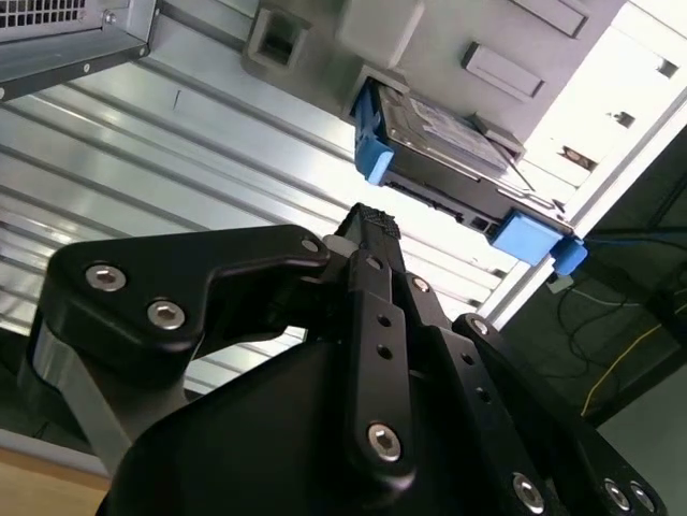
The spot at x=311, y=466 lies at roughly 6.3 cm from the camera.
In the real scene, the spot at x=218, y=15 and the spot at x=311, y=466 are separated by 31.5 cm, point to point.
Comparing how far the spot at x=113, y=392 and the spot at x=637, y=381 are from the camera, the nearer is the spot at x=113, y=392.
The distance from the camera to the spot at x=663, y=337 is 147.3 cm.
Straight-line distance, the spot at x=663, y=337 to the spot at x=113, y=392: 184.6 cm.
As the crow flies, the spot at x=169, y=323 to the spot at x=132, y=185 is 34.1 cm.
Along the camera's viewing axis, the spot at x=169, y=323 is 6.9 cm out.
